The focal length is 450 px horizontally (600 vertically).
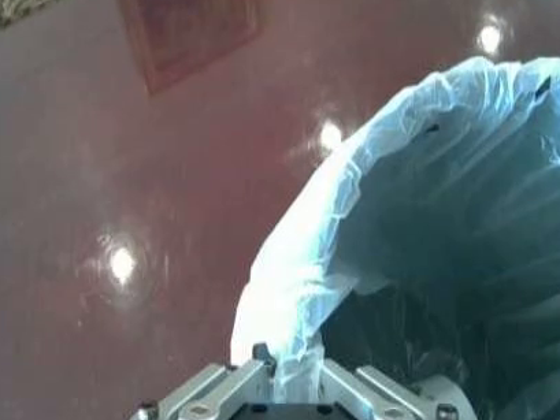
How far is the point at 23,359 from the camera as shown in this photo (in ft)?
1.543

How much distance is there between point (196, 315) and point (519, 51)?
507mm

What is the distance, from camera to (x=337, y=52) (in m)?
0.642

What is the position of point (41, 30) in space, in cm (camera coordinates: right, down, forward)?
(-38.9, -21.9, 70.3)

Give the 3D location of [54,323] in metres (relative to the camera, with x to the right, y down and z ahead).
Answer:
(-0.253, 0.095, 0.486)

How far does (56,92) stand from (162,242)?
0.277m

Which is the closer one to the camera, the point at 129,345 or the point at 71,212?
the point at 129,345

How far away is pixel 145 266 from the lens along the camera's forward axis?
51.1cm

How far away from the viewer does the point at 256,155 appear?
0.571 meters

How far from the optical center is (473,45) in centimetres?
63.4

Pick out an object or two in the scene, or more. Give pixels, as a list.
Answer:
- bag (363, 270)

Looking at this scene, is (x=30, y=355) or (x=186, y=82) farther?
(x=186, y=82)

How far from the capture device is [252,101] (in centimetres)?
61.1

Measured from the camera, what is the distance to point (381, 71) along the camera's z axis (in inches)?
24.44

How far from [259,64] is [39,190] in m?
0.325

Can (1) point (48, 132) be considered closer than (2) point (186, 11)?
Yes

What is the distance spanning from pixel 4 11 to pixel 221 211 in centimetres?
83.5

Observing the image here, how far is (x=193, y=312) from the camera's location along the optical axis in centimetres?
48.2
